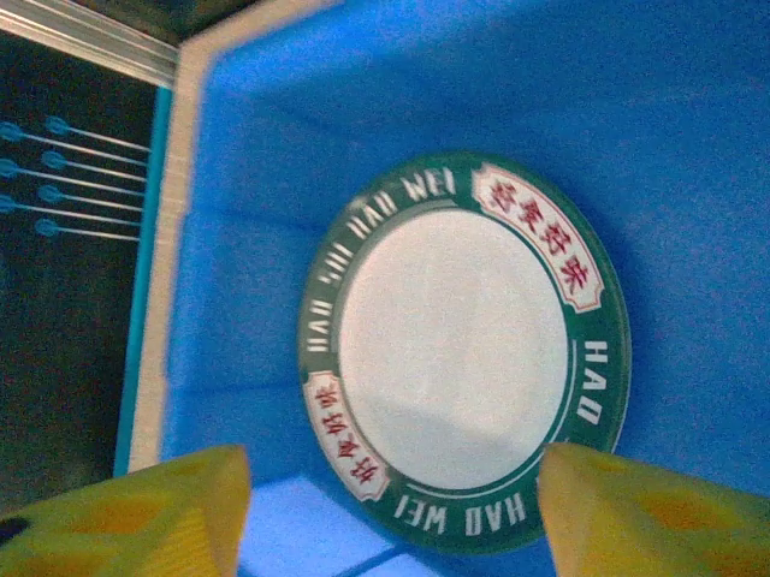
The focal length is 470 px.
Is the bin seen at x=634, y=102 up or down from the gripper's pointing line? up
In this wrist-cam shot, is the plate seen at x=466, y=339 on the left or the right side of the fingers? right
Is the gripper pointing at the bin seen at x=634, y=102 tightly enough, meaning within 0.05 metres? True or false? false
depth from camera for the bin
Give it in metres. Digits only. 0.177
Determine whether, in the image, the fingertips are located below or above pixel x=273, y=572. above
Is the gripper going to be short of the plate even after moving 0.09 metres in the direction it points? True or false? true
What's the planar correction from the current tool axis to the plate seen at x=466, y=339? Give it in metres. right 0.035; down 0.043
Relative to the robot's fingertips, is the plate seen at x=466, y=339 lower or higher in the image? higher
